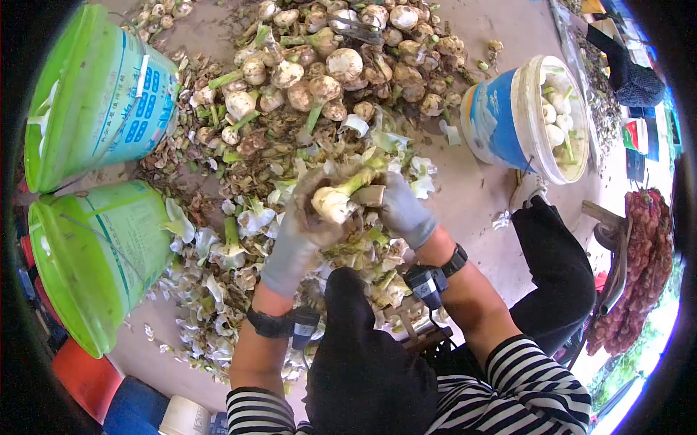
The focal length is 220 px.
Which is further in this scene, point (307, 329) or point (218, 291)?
point (218, 291)

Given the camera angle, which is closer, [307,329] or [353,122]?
[307,329]

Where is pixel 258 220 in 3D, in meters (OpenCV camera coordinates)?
(-0.184, 0.022, 0.413)

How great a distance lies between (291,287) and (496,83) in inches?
20.64

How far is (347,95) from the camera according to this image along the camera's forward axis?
414 millimetres

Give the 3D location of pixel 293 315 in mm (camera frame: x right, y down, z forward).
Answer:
(-77, 142, 269)

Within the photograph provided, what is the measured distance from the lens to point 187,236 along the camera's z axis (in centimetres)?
41.4

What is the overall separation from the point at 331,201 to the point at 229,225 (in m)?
0.296

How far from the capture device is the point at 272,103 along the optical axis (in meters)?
0.363

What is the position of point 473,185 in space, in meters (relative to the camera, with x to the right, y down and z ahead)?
(0.322, -0.064, 0.520)

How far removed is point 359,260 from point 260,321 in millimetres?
231

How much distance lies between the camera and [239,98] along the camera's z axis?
1.068 feet

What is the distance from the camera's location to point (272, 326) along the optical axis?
0.844ft

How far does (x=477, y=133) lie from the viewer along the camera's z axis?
428 mm

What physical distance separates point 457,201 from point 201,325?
0.748 m

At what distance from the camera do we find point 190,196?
418 mm

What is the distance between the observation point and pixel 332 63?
320 mm

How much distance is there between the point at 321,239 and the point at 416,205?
0.126m

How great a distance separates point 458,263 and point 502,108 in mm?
307

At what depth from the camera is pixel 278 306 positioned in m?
0.271
